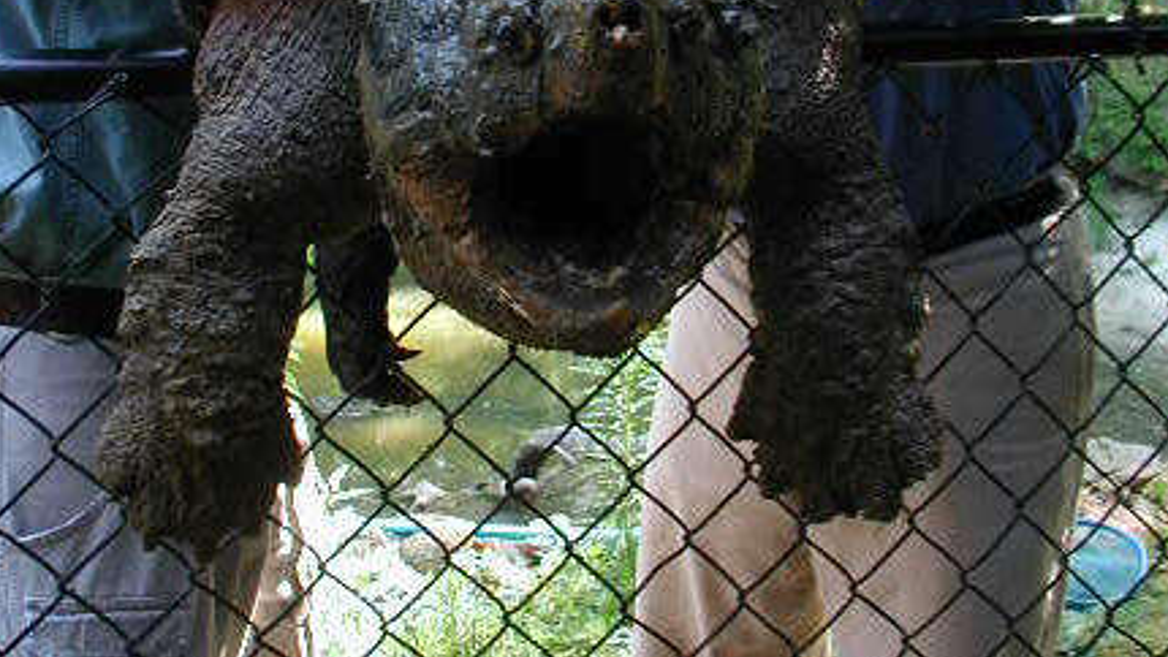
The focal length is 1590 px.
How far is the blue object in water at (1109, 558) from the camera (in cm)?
388.9
